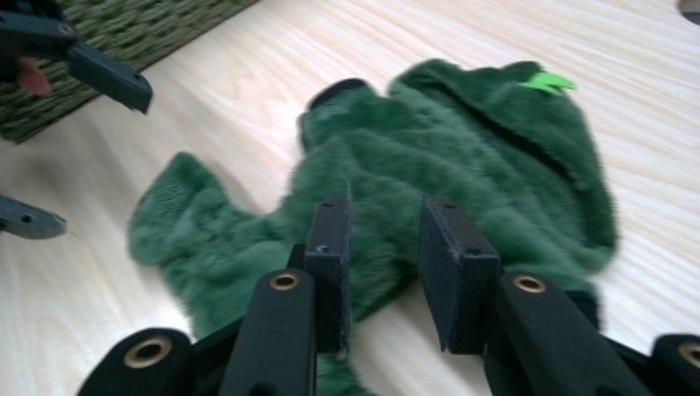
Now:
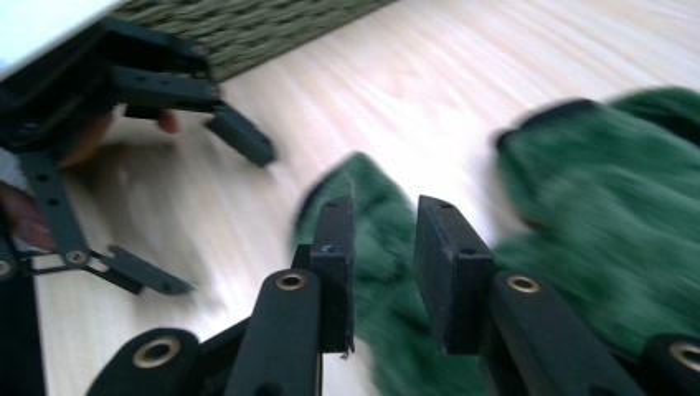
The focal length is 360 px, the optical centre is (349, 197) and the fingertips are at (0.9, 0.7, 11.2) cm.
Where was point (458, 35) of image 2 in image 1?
[289, 37]
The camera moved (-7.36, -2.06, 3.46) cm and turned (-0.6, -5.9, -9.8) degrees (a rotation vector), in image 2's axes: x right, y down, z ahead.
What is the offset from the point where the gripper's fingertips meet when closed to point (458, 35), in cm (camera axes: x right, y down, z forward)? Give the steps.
Same point in image 1: (289, 37)
Lens distortion: small
Corrected for the turn = (289, 37) rotated by (0.6, 5.9, 9.8) degrees = (354, 29)
Shift in x = 354 - 458 = -104 px
Pixels from centre = 354 - 349 = 5 px
Depth = (focal length * move right - pixels from centre * move ahead) / shift = (360 * (-7.36) - 5 * 3.46) / (-104) = (-2649.6 - 17.3) / (-104) = -2666.9 / (-104) = 25.6 cm
Right of the camera = (x - centre x) * depth / focal length = (458 - 349) * 25.6 / 360 = 7.8 cm
Down from the camera = (y - centre y) * depth / focal length = (35 - 197) * 25.6 / 360 = -11.5 cm
From the fingertips = (right, down, depth) - fingertips = (7.8, -11.5, 25.6) - (0.9, 0.7, 11.2) = (6.9, -12.2, 14.4) cm
Between the fingers? no
